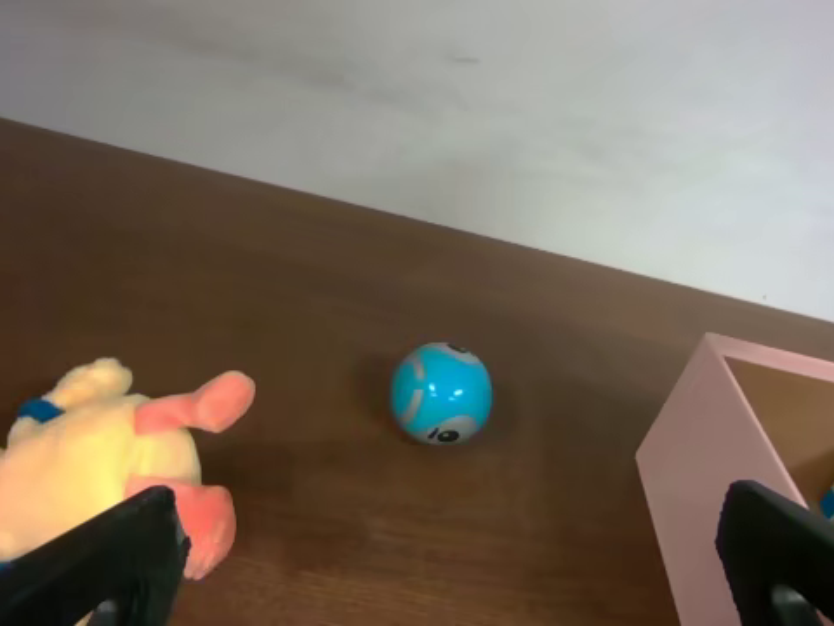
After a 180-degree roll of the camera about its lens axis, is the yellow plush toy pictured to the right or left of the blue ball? Right.
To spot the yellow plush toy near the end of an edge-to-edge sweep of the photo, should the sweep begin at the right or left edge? Right.
